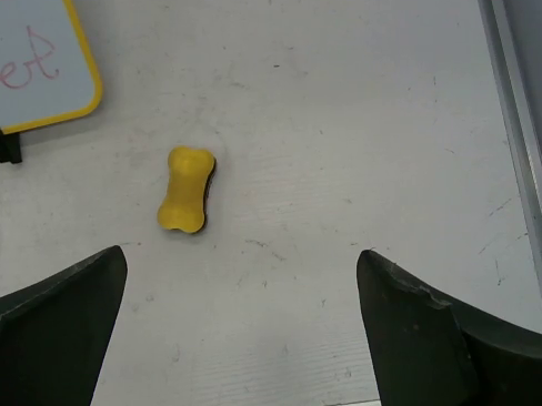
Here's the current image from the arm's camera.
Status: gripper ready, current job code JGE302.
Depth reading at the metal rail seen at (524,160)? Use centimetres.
39.0
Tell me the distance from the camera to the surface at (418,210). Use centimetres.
38.0
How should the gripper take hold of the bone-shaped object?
It should close gently around the narrow middle section, between the wider ends.
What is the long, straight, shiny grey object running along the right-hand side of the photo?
A metal rail
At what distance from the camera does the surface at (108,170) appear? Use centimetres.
38.9
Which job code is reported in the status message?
The reported job code is JGE302.
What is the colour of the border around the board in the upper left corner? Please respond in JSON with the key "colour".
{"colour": "yellow"}
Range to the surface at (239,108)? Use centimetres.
39.6
